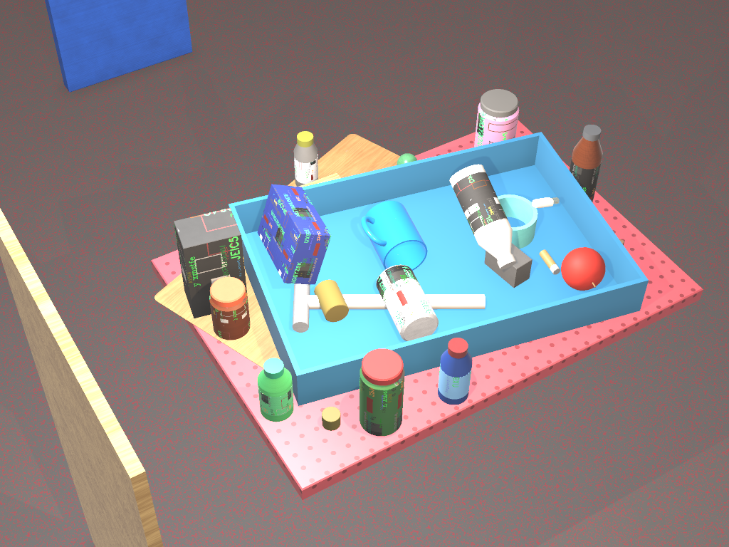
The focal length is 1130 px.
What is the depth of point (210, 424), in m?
2.65
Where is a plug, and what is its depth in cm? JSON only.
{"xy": [544, 202], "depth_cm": 198.1}
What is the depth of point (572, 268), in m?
1.87
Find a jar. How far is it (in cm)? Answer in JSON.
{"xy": [496, 117], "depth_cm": 204.3}
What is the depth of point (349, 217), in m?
2.04
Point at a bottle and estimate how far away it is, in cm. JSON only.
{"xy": [275, 391], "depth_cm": 167.5}
